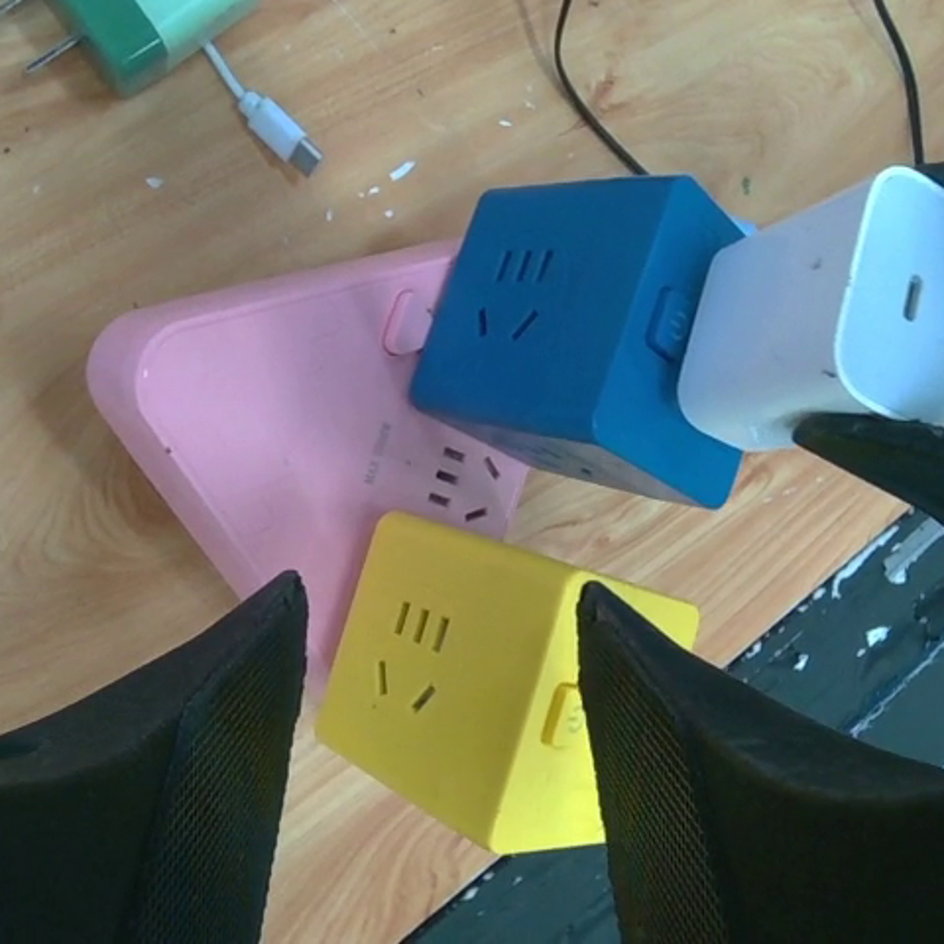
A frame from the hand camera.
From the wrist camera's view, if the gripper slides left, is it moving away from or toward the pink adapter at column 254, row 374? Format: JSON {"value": "toward"}
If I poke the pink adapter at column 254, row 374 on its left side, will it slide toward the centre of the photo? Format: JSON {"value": "yes"}
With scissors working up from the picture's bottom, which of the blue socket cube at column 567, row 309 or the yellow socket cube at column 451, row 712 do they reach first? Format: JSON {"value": "the yellow socket cube"}
